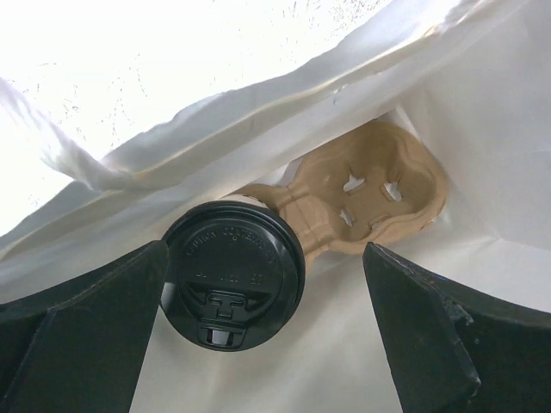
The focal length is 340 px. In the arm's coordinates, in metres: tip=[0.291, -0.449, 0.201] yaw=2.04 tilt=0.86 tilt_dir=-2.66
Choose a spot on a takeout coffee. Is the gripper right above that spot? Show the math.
Takeout coffee: at (232, 271)
Where the gripper would land: (267, 241)
Gap right in the picture ≈ -0.019 m
Gap up in the picture ≈ -0.017 m
Picture right, in the arm's axes = (cos(yaw), sin(yaw)) = (cos(2.04), sin(2.04)) = (-0.452, 0.892)
Picture up, in the arm's axes = (-sin(yaw), cos(yaw)) = (-0.892, -0.452)
Move = gap right * picture right + gap up * picture up = -0.019 * (-0.452, 0.892) + (-0.017) * (-0.892, -0.452) = (0.024, -0.009) m
Target = tip + move = (0.291, -0.449) + (0.024, -0.009) = (0.315, -0.458) m
Distance to move = sqrt(0.024^2 + (-0.009)^2) = 0.026 m
Lined up (within 0.02 m)? 0.026 >= 0.02, so no
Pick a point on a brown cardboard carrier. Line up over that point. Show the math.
Brown cardboard carrier: at (370, 194)
Where the gripper would land: (267, 241)
Gap right in the picture ≈ 0.088 m
Gap up in the picture ≈ 0.028 m
Picture right, in the arm's axes = (cos(yaw), sin(yaw)) = (cos(2.04), sin(2.04)) = (-0.452, 0.892)
Picture up, in the arm's axes = (-sin(yaw), cos(yaw)) = (-0.892, -0.452)
Move = gap right * picture right + gap up * picture up = 0.088 * (-0.452, 0.892) + 0.028 * (-0.892, -0.452) = (-0.065, 0.066) m
Target = tip + move = (0.291, -0.449) + (-0.065, 0.066) = (0.226, -0.383) m
Distance to move = sqrt((-0.065)^2 + 0.066^2) = 0.093 m
Lined up before moving (within 0.02 m)? 0.093 >= 0.02, so no
